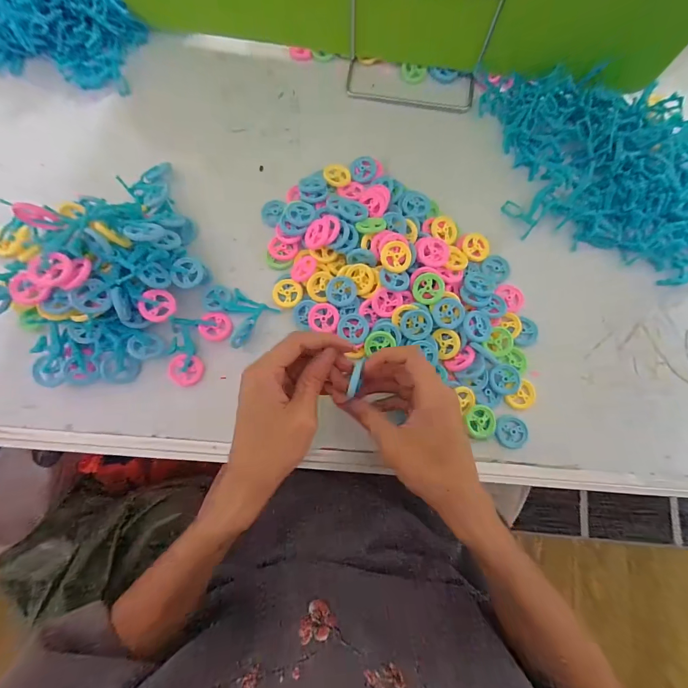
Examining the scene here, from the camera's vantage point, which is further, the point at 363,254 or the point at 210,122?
the point at 210,122

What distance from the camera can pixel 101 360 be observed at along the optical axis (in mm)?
299

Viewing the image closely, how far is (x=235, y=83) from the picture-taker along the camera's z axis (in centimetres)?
38.0

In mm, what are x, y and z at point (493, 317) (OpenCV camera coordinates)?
(146, -26, 318)

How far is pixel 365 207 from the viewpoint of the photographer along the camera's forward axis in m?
0.33

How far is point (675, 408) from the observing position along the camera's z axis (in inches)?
12.25

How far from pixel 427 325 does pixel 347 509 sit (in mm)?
183

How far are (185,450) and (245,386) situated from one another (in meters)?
0.15

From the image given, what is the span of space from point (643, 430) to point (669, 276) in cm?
16.2

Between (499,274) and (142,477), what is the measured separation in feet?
2.10

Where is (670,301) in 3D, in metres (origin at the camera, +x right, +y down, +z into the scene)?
(0.335, -0.044, 0.335)

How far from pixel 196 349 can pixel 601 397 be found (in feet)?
1.29

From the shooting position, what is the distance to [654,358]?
32.2cm

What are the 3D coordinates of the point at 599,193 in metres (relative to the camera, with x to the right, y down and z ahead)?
(0.266, -0.157, 0.339)

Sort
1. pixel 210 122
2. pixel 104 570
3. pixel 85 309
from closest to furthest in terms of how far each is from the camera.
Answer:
pixel 85 309, pixel 210 122, pixel 104 570

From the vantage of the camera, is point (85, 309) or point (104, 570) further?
point (104, 570)

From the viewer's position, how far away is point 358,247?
0.32m

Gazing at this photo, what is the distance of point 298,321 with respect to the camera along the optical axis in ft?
1.05

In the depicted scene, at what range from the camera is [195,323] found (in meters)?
0.31

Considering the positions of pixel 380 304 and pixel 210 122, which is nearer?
pixel 380 304

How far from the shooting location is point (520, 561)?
0.25 meters

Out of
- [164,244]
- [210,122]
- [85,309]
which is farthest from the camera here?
[210,122]

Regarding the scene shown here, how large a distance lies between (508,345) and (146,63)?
1.711 ft
